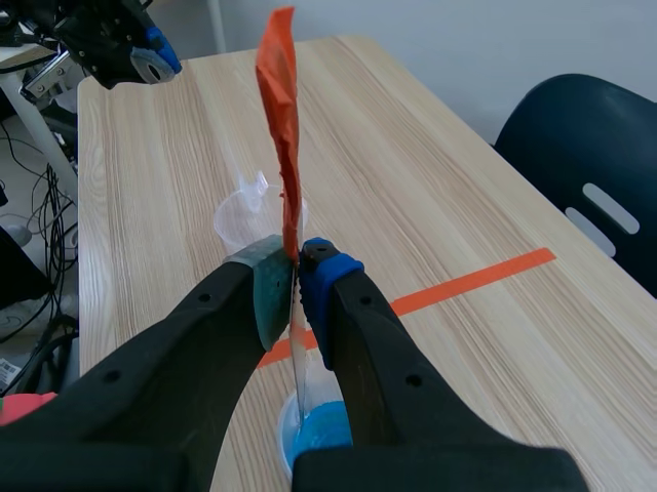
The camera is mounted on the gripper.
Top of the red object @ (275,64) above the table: 344 mm
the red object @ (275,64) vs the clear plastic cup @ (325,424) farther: the clear plastic cup
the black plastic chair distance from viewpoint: 659 mm
